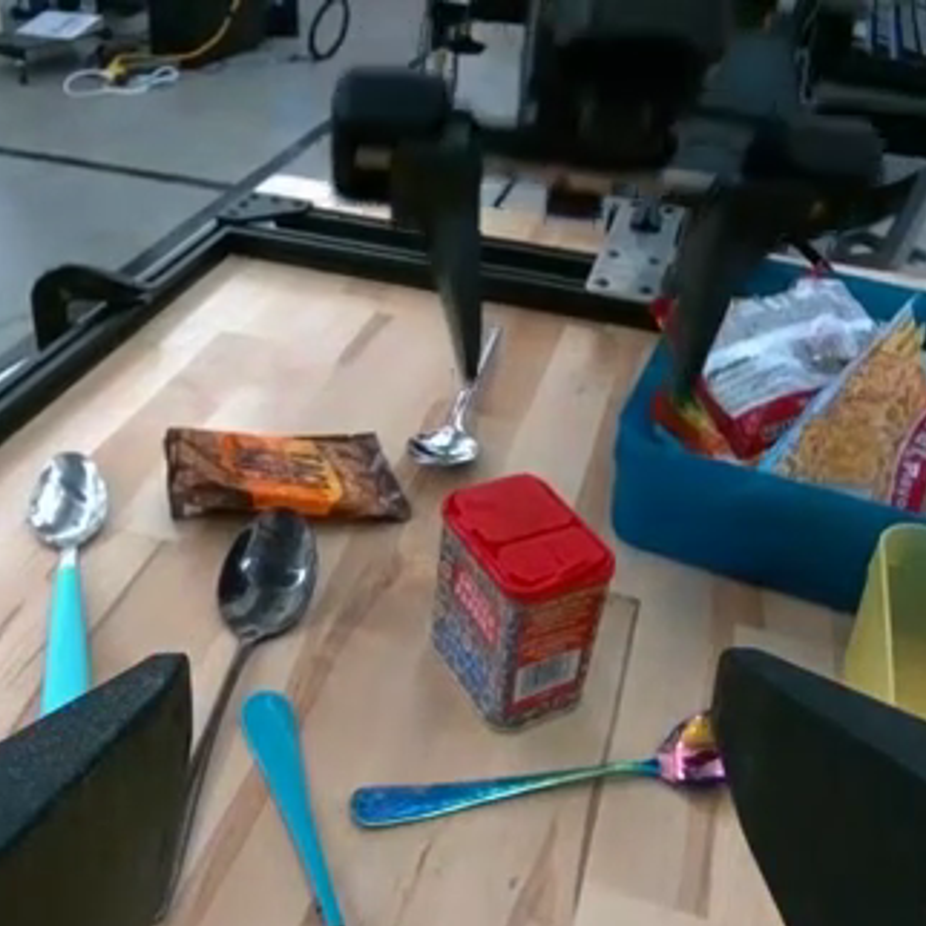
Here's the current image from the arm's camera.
If something struck the brown snack wrapper at x=280, y=470 on its right as seen in the photo, would the brown snack wrapper at x=280, y=470 move toward the edge or the middle of the frame? Answer: The edge
If a laser pointer's dot moved from the jar at x=519, y=608 to the brown snack wrapper at x=280, y=470 on a screen displaying this picture, would it travel right or left? Answer: Left
Would the jar at x=519, y=608 need a longer hook than the brown snack wrapper at x=280, y=470 to pull it in to the camera? Answer: No
